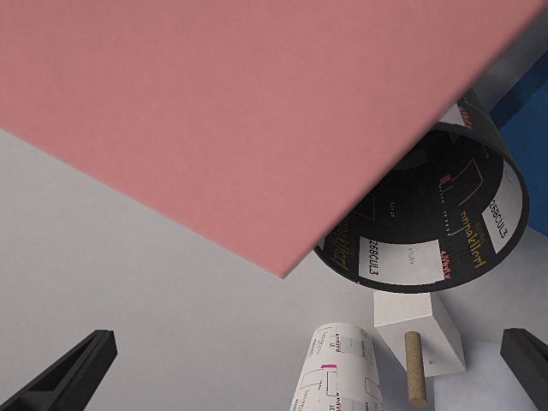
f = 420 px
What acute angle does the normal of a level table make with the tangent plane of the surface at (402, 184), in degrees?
3 deg
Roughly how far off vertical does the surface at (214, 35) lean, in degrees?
90 deg
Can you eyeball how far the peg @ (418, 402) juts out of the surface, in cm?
4.5 cm
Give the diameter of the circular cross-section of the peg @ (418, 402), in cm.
1.0 cm
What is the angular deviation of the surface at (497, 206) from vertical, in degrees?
2 deg
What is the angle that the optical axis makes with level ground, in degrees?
50 deg
